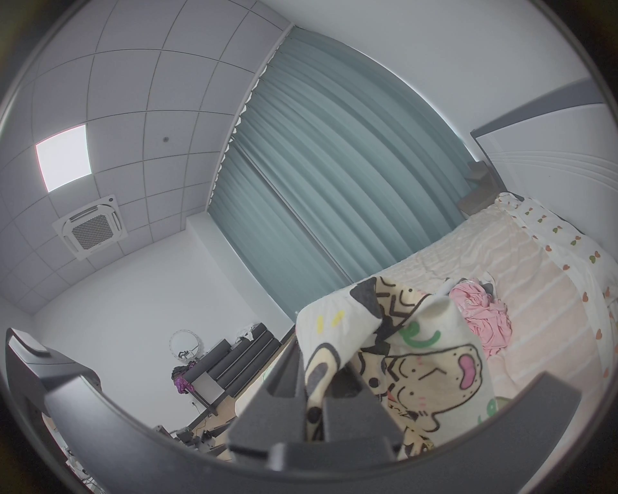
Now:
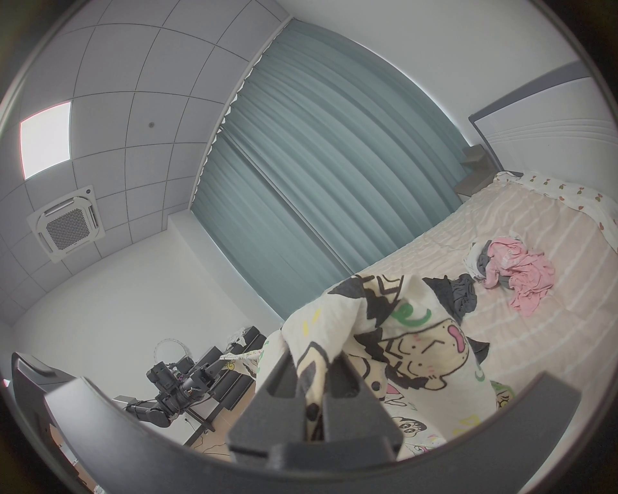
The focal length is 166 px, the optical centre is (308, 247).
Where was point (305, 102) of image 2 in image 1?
[308, 115]
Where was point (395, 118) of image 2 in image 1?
[396, 131]
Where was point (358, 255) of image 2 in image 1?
[358, 265]
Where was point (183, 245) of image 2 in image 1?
[200, 245]
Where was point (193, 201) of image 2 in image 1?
[209, 204]
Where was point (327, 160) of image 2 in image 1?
[329, 173]
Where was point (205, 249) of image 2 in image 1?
[220, 249]
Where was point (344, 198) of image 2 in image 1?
[345, 210]
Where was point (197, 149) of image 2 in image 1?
[211, 158]
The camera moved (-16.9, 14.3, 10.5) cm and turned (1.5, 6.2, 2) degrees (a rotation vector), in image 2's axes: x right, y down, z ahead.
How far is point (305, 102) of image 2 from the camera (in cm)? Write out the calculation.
In image 1: (308, 115)
Lens distortion: too large to triangulate
Depth ≈ 131.6 cm
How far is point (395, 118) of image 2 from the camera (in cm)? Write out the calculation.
In image 1: (396, 131)
Lens distortion: too large to triangulate
Depth ≈ 109.7 cm
